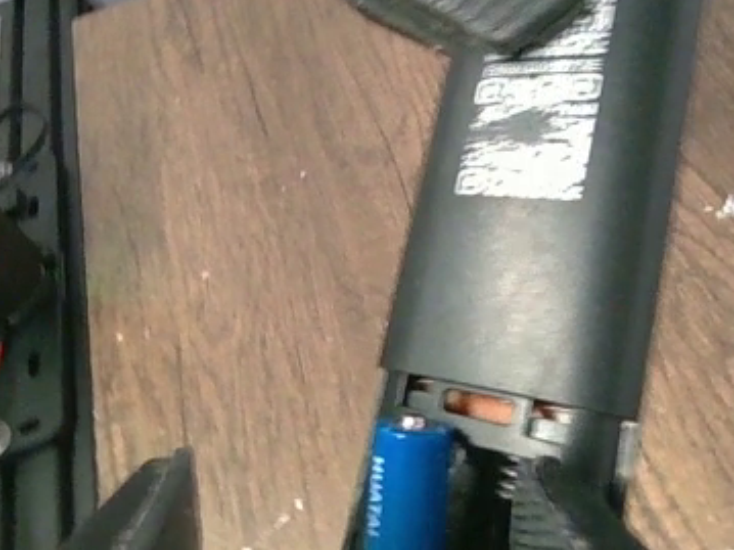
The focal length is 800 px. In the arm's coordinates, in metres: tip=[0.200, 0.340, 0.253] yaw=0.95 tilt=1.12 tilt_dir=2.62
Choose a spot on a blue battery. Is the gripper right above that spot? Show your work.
Blue battery: pixel (405, 514)
Spot straight below the gripper: (395, 517)
Offset right in the picture ≈ 0.001 m
Offset up in the picture ≈ 0.001 m
Picture right, in the arm's axes = (cos(yaw), sin(yaw)) = (cos(0.95), sin(0.95)) = (0.582, 0.813)
Picture up, in the arm's axes = (-sin(yaw), cos(yaw)) = (-0.813, 0.582)
Move = offset right · picture right + offset up · picture up = 0.001 · (0.582, 0.813) + 0.001 · (-0.813, 0.582) = (0.000, 0.001) m
Goal = tip + move = (0.200, 0.340) + (0.000, 0.001) = (0.200, 0.341) m
Distance to move = √(0.000² + 0.001²) = 0.001 m
Lined up (within 0.02 m)? 0.001 < 0.02, so yes
